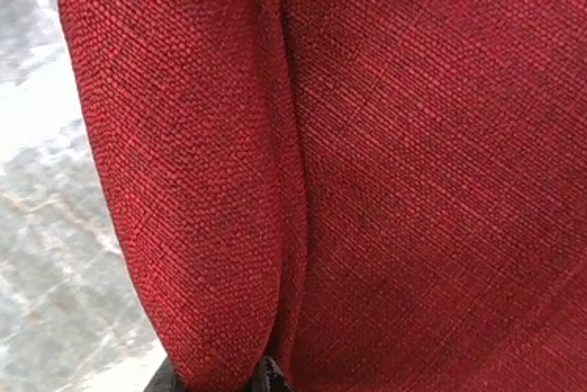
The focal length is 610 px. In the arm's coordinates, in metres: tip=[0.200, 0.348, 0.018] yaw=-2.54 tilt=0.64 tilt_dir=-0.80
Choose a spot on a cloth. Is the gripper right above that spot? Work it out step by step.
Cloth: pixel (414, 151)
Spot straight below the gripper: (220, 372)
Gap right in the image ≈ 0.043 m
Gap up in the image ≈ 0.052 m
Image right, in the arm's axes = (cos(yaw), sin(yaw)) = (cos(-2.54), sin(-2.54)) = (-0.824, -0.566)
Image up, in the arm's axes = (-sin(yaw), cos(yaw)) = (0.566, -0.824)
Move = gap right · image right + gap up · image up = 0.043 · (-0.824, -0.566) + 0.052 · (0.566, -0.824) = (-0.006, -0.067) m
Target = tip + move = (0.200, 0.348) + (-0.006, -0.067) = (0.194, 0.281) m
Length of the move = √((-0.006)² + (-0.067)²) = 0.067 m
Lined up (within 0.02 m)? 0.067 ≥ 0.02, so no
